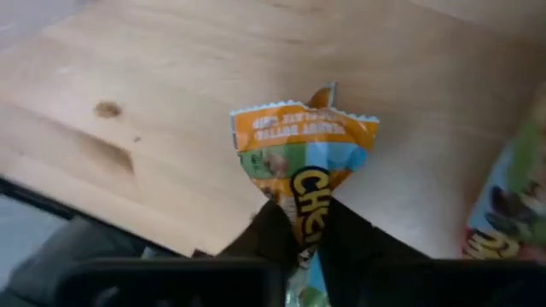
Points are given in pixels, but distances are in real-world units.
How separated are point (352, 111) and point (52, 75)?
0.409 ft

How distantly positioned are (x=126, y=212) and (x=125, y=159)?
0.058 meters

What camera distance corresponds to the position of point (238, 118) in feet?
0.251

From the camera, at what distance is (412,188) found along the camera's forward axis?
93mm

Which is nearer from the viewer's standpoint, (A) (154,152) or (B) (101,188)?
(A) (154,152)

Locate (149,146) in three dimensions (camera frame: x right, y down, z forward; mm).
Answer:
(-57, -4, 126)

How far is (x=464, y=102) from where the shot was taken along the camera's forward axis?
71 mm

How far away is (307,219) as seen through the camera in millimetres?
79

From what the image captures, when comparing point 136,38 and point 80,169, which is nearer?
point 136,38

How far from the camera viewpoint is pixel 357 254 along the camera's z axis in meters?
0.062

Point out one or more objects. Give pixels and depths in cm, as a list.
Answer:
- multicoloured granola bar (300, 162): 7.3 cm

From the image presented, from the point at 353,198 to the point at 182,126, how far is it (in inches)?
2.87

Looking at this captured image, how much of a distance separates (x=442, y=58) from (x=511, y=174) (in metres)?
0.040

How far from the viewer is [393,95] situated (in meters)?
0.075

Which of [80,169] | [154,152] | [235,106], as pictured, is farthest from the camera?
[80,169]

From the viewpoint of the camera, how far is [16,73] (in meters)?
0.124

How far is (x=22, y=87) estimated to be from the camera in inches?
5.07

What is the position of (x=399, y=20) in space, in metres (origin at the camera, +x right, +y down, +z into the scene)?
(0.029, -0.031, 0.064)
